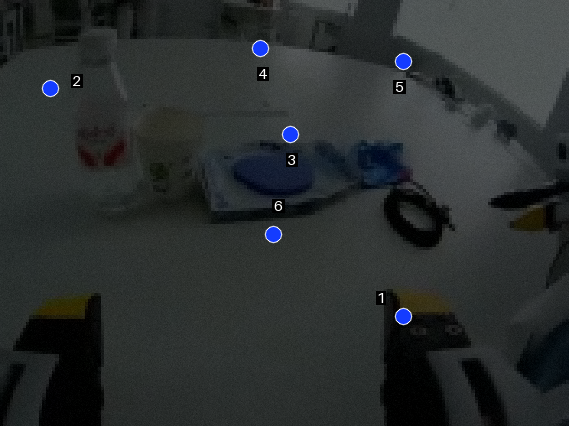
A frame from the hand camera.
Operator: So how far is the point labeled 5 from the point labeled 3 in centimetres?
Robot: 251.5 cm
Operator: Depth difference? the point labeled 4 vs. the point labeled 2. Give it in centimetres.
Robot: 47.8 cm
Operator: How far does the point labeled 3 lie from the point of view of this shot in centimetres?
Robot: 44.6 cm
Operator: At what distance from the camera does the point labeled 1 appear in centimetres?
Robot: 9.4 cm
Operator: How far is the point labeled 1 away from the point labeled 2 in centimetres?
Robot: 65.7 cm
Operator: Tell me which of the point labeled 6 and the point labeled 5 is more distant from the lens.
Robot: The point labeled 5
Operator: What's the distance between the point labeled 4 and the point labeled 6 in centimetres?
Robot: 82.7 cm
